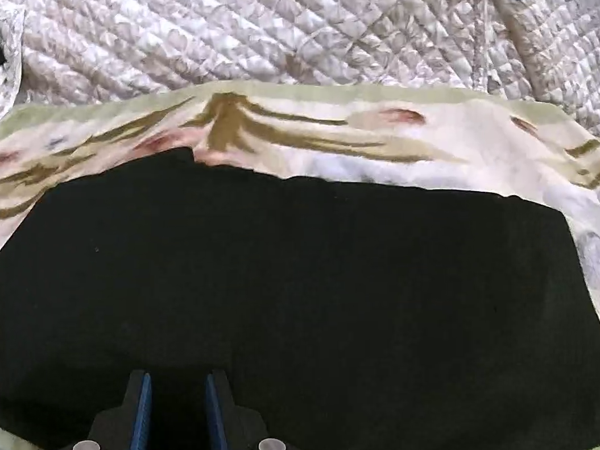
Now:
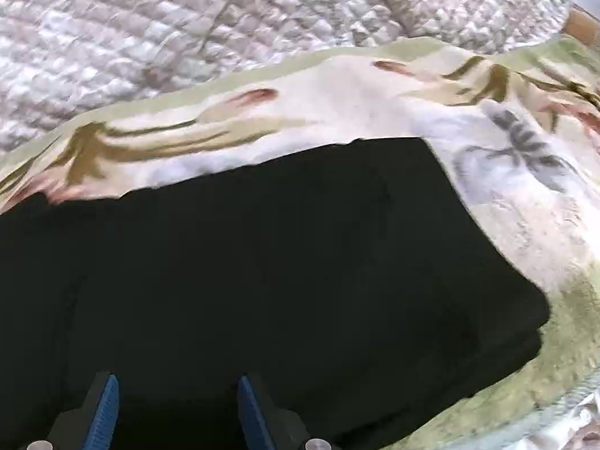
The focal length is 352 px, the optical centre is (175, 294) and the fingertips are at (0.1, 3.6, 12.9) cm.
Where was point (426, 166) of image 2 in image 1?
[565, 241]
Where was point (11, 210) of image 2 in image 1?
[144, 158]
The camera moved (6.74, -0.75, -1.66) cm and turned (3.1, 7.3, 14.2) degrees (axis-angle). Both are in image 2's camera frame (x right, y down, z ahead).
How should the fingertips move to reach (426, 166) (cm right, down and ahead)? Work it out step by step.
Match in image 1: (565, 241)
Lens distortion: too large to triangulate
Depth ≈ 16.2 cm
Right of the camera ≈ 15.2 cm
Down from the camera ≈ -7.7 cm
From the fingertips = (right, down, depth) - fingertips = (15.2, -7.7, 16.2) - (0.1, 3.6, 12.9) = (15.1, -11.3, 3.3) cm
Would closing now pinch that exact spot? no
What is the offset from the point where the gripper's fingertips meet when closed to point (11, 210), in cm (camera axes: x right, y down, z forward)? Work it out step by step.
Match in image 1: (144, 158)
Lens distortion: too large to triangulate
Depth ≈ 28.1 cm
Right of the camera ≈ -14.6 cm
Down from the camera ≈ -7.4 cm
From the fingertips = (right, down, depth) - fingertips = (-14.6, -7.4, 28.1) - (0.1, 3.6, 12.9) = (-14.7, -11.0, 15.2) cm
Would closing now pinch that exact spot? no
